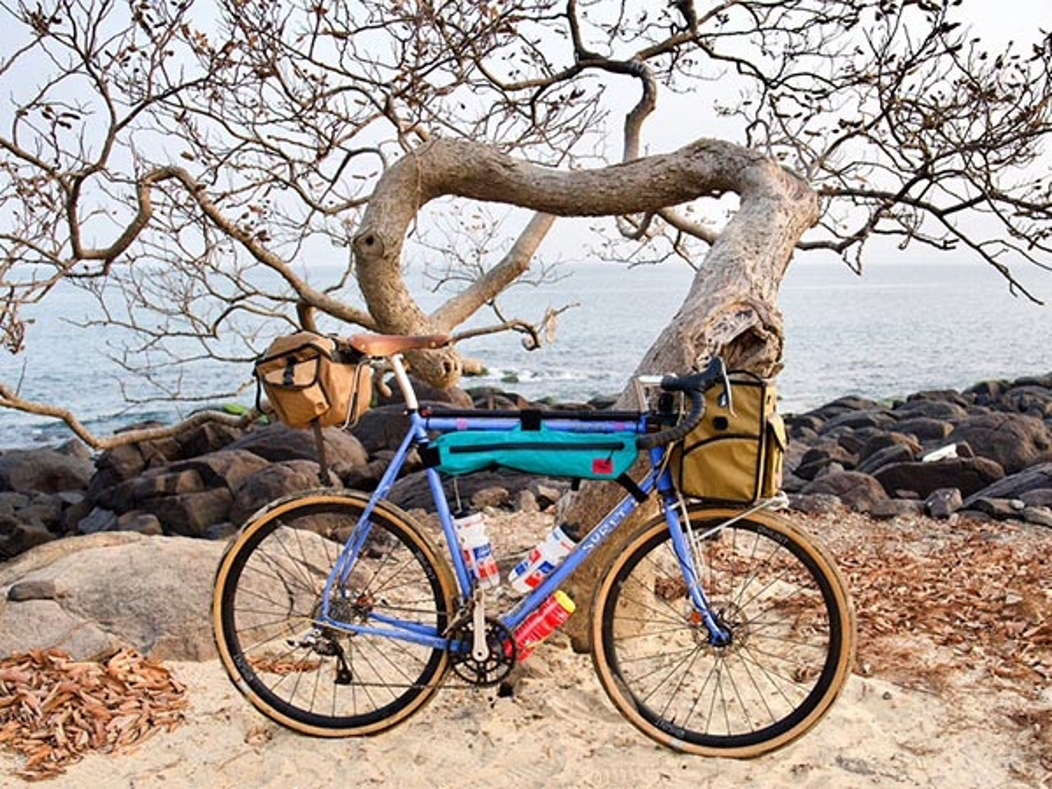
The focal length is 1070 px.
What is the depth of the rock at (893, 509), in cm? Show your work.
Edges: (868, 512), (923, 504)
Physical span ≈ 39.9 cm
Span in pixels = √((923 - 868)² + (512 - 504)²) = 56 px
Distance from the camera = focal length · physical span / span in pixels = 1070 · 39.9 / 56 = 762.4 cm
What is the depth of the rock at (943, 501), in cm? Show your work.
Edges: (924, 503), (963, 503)
Physical span ≈ 28.2 cm
Span in pixels = 963 - 924 = 39 px
Distance from the camera = focal length · physical span / span in pixels = 1070 · 28.2 / 39 = 773.7 cm
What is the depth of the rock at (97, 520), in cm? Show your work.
Edges: (77, 523), (117, 516)
Physical span ≈ 38.1 cm
Span in pixels = √((117 - 77)² + (523 - 516)²) = 41 px
Distance from the camera = focal length · physical span / span in pixels = 1070 · 38.1 / 41 = 994.3 cm
